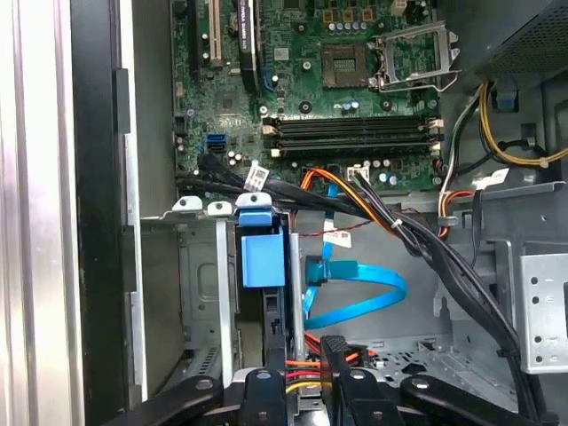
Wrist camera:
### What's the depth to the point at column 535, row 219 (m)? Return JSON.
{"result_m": 0.213}

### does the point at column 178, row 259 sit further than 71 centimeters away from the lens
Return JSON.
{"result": false}

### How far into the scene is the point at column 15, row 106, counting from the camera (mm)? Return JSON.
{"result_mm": 336}

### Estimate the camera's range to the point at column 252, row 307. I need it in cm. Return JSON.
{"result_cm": 18.4}

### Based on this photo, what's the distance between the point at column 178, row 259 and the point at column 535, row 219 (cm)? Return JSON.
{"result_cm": 28.0}

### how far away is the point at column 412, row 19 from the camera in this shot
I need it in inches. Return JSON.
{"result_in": 12.9}

